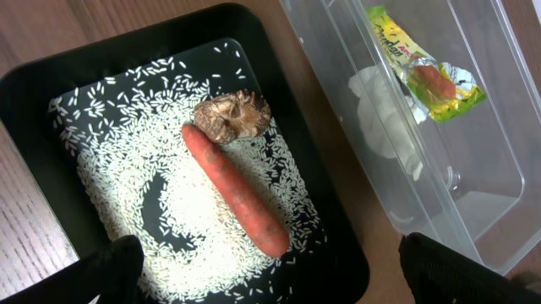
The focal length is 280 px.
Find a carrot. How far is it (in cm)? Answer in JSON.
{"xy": [265, 230], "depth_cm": 22.4}
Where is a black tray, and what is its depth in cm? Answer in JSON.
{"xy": [73, 68], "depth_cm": 19.5}
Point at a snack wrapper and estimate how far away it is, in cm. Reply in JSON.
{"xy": [442, 84], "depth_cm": 22.9}
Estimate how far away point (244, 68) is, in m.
0.253
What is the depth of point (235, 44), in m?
0.251
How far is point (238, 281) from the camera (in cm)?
24.5
